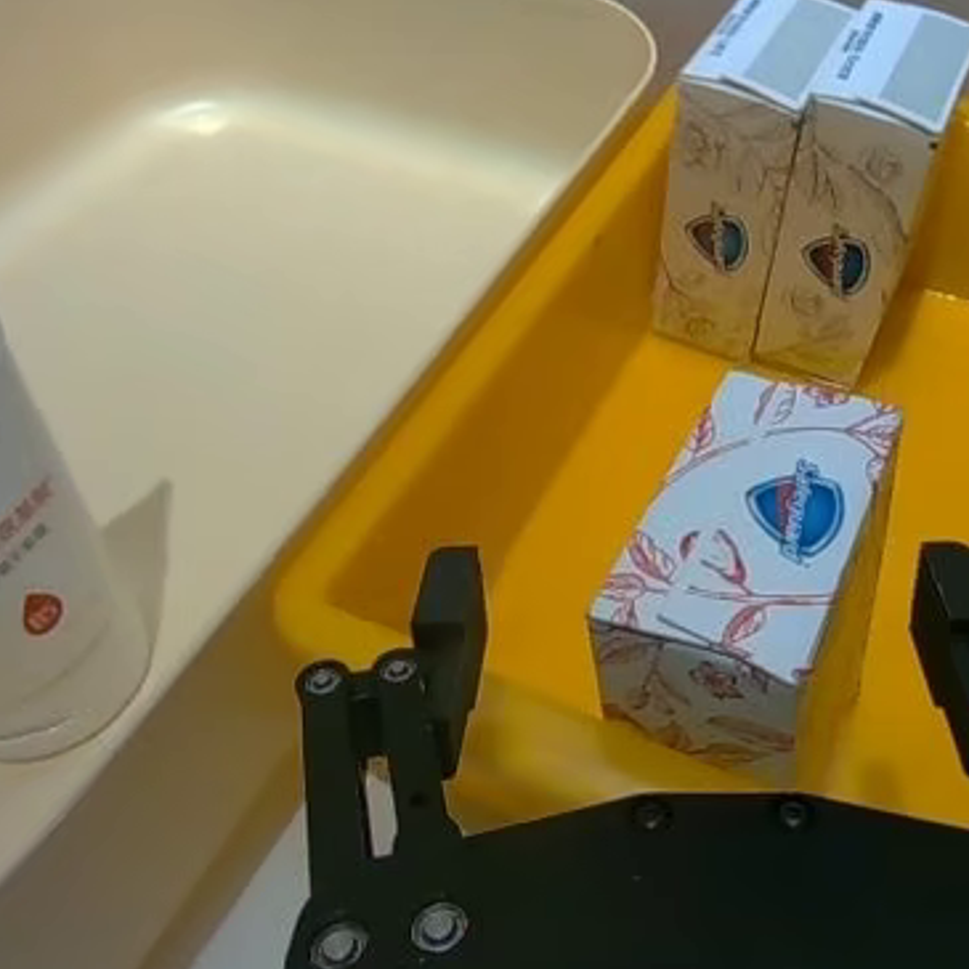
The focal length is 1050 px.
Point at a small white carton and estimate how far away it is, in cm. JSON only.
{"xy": [734, 603], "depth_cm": 16.1}
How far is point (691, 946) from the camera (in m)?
0.106
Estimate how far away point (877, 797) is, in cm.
24.6
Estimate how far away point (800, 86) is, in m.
0.272
